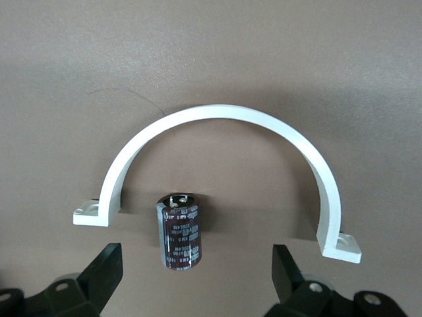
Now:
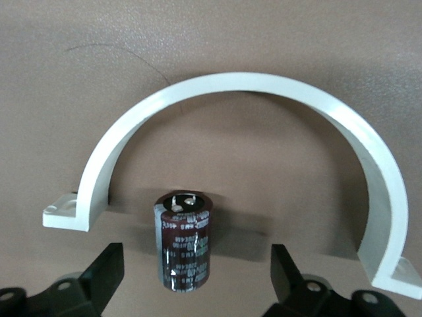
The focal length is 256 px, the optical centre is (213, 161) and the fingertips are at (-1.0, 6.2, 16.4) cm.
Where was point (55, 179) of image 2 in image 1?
[78, 190]
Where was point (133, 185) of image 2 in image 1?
[140, 190]
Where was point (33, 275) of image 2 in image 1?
[64, 263]
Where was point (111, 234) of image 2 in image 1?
[125, 228]
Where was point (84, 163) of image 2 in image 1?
[102, 176]
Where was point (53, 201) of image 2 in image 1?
[77, 207]
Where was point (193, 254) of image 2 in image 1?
[187, 238]
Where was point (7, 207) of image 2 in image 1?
[40, 214]
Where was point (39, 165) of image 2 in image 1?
[67, 179]
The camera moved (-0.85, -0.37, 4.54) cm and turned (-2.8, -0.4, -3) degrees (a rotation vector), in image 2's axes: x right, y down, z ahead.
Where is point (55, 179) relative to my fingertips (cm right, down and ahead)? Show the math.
Match in image 1: (78, 190)
Lens distortion: small
With the camera's turn undone = (78, 190) rotated by (2.8, 0.4, 3) degrees = (80, 170)
Disparity in x = 80 - 55 = 25 px
Pixels from centre = 80 - 213 = -133 px
Depth = (focal length * move right - pixels from centre * move ahead) / disparity = (256 * (-0.85) - (-133) * 4.54) / 25 = (-217.6 - (-603.82)) / 25 = 386.22 / 25 = 15.4 cm
Right of the camera = (x - centre x) * depth / focal length = (55 - 213) * 15.4 / 256 = -9.5 cm
Down from the camera = (y - centre y) * depth / focal length = (179 - 161) * 15.4 / 256 = 1.1 cm
From the fingertips = (right, down, depth) - fingertips = (-9.5, 1.1, 15.4) - (-1.0, 6.2, 16.4) = (-8.5, -5.1, -1.0) cm
Between the fingers? no
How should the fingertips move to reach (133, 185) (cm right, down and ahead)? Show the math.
Match in image 1: (140, 190)
Lens distortion: small
With the camera's turn undone = (140, 190) rotated by (2.8, 0.4, 3) degrees = (141, 174)
Disparity in y = 174 - 185 = -11 px
Pixels from centre = 174 - 161 = 13 px
Depth = (focal length * move down - pixels from centre * move ahead) / disparity = (256 * (-0.37) - 13 * 4.54) / (-11) = (-94.72 - 59.02) / (-11) = -153.74 / (-11) = 14.0 cm
Right of the camera = (x - centre x) * depth / focal length = (133 - 213) * 14.0 / 256 = -4.4 cm
Down from the camera = (y - centre y) * depth / focal length = (185 - 161) * 14.0 / 256 = 1.3 cm
From the fingertips = (right, down, depth) - fingertips = (-4.4, 1.3, 14.0) - (-1.0, 6.2, 16.4) = (-3.4, -4.9, -2.4) cm
Between the fingers? no
